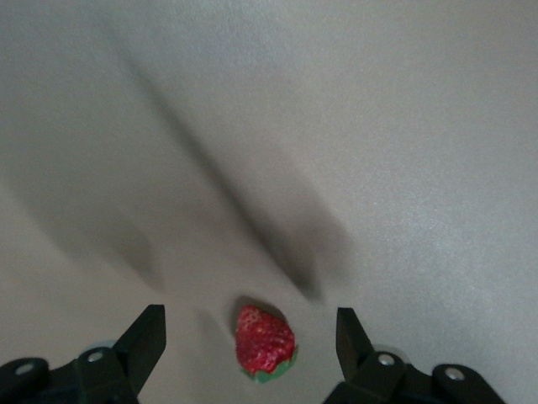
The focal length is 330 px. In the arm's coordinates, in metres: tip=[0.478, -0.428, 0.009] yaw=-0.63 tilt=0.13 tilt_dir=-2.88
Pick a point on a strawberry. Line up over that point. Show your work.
Strawberry: pixel (266, 349)
Spot straight below the gripper: (251, 326)
Gap right in the image: about 0.007 m
Gap up in the image: about -0.008 m
Image right, in the arm's axes = (cos(yaw), sin(yaw)) = (cos(-0.63), sin(-0.63)) = (0.808, -0.589)
Image up, in the arm's axes = (-sin(yaw), cos(yaw)) = (0.589, 0.808)
Move = gap right * image right + gap up * image up = 0.007 * (0.808, -0.589) + (-0.008) * (0.589, 0.808) = (0.001, -0.011) m
Goal = tip + move = (0.478, -0.428) + (0.001, -0.011) = (0.479, -0.439) m
Length of the move = sqrt(0.001^2 + (-0.011)^2) = 0.011 m
Lined up before moving (within 0.02 m)? 0.011 < 0.02, so yes
